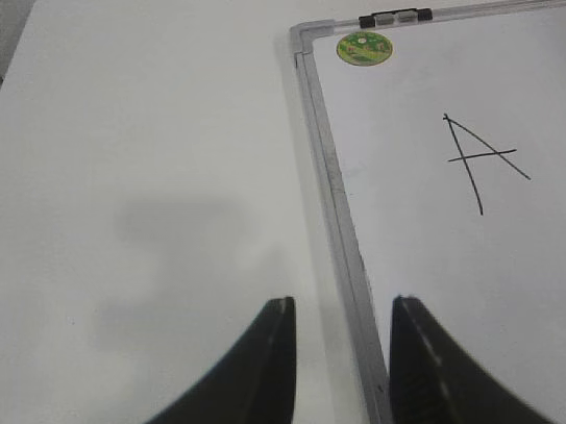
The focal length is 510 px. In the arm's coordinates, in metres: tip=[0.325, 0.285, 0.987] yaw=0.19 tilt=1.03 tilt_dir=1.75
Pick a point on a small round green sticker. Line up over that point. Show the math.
Small round green sticker: at (360, 49)
Spot straight below the gripper: below the picture
Gap right in the picture ≈ 0.023 m
Gap up in the picture ≈ 0.392 m
Picture right, in the arm's axes = (cos(yaw), sin(yaw)) = (cos(0.19), sin(0.19)) = (0.982, 0.189)
Picture up, in the arm's axes = (-sin(yaw), cos(yaw)) = (-0.189, 0.982)
Move = gap right × picture right + gap up × picture up = 0.023 × (0.982, 0.189) + 0.392 × (-0.189, 0.982) = (-0.052, 0.389) m
Goal = tip + move = (0.325, 0.285) + (-0.052, 0.389) = (0.273, 0.674) m
Distance to move = √((-0.052)² + 0.389²) = 0.392 m
Lined up before moving (within 0.02 m)? 0.392 ≥ 0.02, so no
